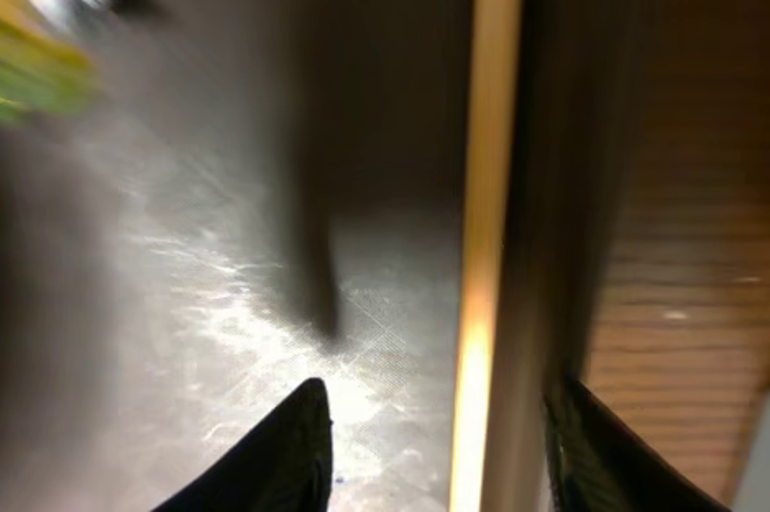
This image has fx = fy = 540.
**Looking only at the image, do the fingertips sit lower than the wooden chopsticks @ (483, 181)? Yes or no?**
yes

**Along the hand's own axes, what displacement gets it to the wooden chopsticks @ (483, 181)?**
0.9 centimetres to the right; 4.1 centimetres up; 1.3 centimetres forward

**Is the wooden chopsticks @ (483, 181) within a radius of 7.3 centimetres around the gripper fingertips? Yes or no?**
yes

